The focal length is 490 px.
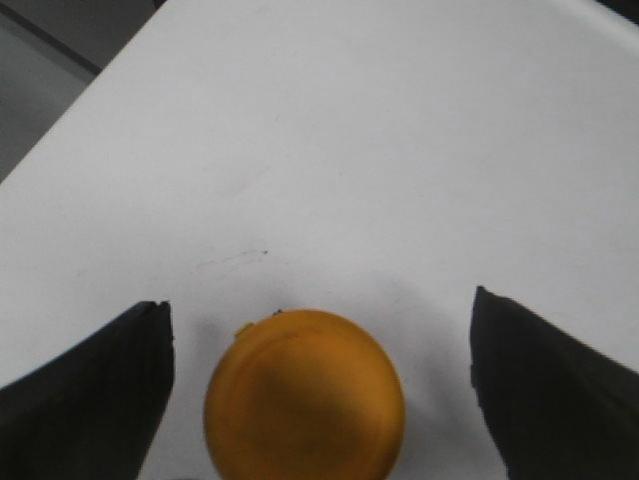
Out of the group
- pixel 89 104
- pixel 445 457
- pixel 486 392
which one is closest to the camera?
pixel 486 392

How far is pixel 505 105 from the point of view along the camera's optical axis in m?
0.197

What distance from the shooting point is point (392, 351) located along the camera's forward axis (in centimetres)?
17.0

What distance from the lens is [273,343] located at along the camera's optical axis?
0.095 m

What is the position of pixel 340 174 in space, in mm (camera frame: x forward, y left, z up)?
(184, -8, 16)

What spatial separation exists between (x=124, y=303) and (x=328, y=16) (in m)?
0.136

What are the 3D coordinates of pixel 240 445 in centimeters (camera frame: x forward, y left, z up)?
(9.0, 1.5, -4.1)

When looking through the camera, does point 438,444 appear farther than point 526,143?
No

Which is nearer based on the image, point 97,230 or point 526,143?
point 97,230

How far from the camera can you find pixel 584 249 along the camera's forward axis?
185mm

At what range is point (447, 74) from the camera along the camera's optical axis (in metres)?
0.199

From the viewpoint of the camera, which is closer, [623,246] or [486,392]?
[486,392]

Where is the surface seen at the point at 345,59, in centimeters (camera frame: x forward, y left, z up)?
(19.7, -1.0, 6.3)

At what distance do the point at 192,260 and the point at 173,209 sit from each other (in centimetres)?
2.0

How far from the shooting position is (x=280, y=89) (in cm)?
19.1

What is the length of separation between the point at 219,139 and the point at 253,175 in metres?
0.019

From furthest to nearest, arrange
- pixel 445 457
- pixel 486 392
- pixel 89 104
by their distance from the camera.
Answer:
pixel 89 104 > pixel 445 457 > pixel 486 392

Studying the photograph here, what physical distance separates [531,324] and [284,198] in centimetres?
10.5

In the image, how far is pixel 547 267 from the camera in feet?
0.596

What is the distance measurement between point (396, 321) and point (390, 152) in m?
0.063

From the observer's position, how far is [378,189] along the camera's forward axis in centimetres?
18.4

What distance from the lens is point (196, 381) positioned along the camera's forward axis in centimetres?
16.2

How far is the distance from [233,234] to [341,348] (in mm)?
90
